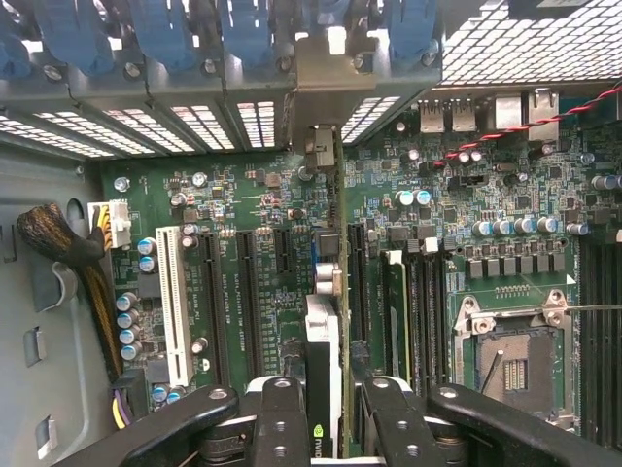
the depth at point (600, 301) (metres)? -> Roughly 0.235 metres.
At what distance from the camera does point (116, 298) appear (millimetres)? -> Around 211 millimetres.
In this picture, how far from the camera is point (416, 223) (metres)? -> Approximately 0.223 metres.
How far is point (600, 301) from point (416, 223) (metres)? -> The distance is about 0.128 metres.
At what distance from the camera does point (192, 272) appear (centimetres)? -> Its depth is about 21.3 centimetres.
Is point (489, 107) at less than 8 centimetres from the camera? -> nope
